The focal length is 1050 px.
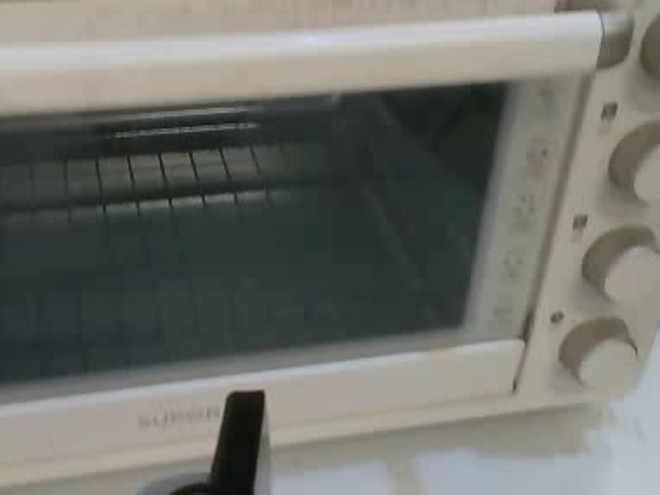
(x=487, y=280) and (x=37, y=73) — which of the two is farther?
(x=487, y=280)

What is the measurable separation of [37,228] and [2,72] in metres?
0.153

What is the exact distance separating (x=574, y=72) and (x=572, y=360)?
223mm

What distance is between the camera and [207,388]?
1.849 ft

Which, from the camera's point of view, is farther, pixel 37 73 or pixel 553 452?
pixel 553 452

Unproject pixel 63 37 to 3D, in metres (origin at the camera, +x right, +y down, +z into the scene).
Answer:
(-0.107, -0.084, 0.418)

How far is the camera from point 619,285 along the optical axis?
1.867 ft

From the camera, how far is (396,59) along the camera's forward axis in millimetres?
406

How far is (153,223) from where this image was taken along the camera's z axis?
535 mm

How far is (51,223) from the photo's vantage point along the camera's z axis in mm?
516

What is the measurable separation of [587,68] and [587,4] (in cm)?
4.3

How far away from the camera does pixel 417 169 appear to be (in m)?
0.541

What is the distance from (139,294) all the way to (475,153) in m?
0.188

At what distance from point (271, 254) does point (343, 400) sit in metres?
0.097

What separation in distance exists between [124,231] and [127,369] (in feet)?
0.252

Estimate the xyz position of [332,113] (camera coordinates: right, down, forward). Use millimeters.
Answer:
(1, -67, 525)

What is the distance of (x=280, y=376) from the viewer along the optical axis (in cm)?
57.2

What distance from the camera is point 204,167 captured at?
53.2 centimetres

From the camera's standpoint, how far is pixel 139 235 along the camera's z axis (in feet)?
1.755

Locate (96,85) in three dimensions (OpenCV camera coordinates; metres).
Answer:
(-0.086, -0.060, 0.386)
